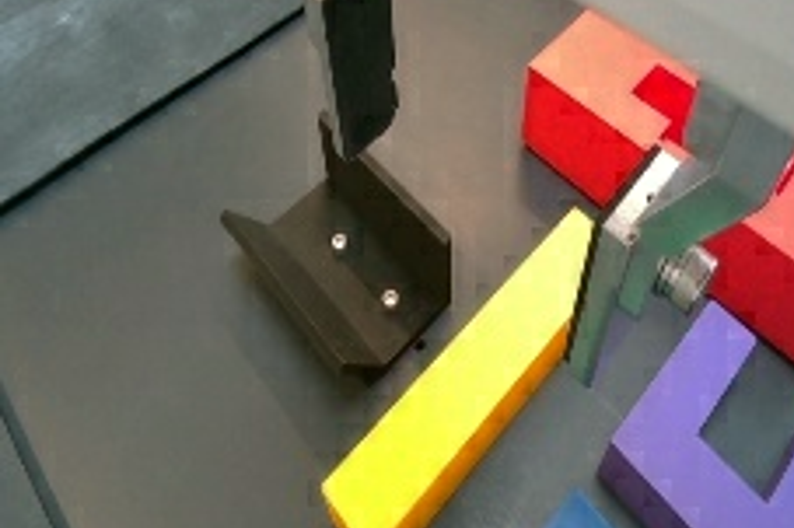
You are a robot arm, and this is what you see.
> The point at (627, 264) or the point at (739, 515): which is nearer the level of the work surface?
the point at (739, 515)
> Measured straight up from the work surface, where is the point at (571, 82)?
roughly 53 mm
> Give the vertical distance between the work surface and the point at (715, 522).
roughly 30 mm
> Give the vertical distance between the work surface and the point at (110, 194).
roughly 0 mm
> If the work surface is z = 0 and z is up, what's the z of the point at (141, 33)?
roughly 34 mm
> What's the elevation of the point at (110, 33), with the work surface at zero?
roughly 40 mm
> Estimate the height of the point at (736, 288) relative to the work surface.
roughly 19 mm
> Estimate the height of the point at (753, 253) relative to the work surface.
roughly 43 mm
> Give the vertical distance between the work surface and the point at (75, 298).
roughly 0 mm
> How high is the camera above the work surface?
roughly 285 mm
